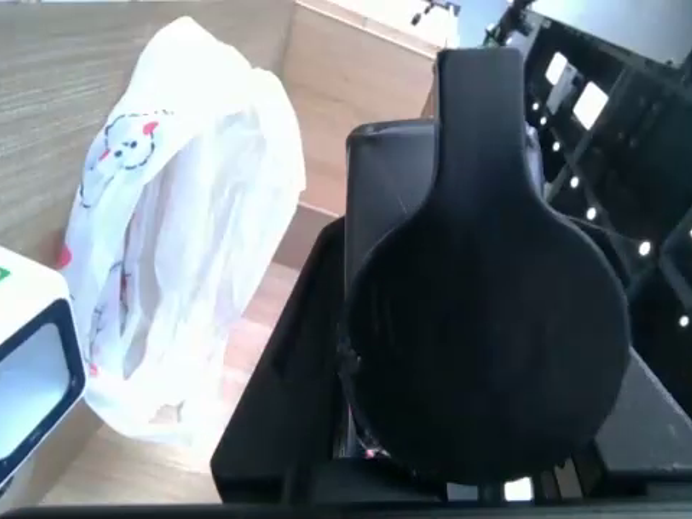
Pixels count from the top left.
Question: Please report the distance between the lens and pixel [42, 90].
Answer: I'd estimate 31.6 cm.

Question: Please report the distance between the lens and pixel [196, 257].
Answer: I'd estimate 54.5 cm.

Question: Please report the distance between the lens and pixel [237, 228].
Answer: I'd estimate 52.6 cm.

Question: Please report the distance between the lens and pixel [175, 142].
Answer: I'd estimate 35.1 cm.

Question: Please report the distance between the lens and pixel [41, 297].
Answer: I'd estimate 29.6 cm.

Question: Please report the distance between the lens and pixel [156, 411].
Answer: I'd estimate 48.8 cm.

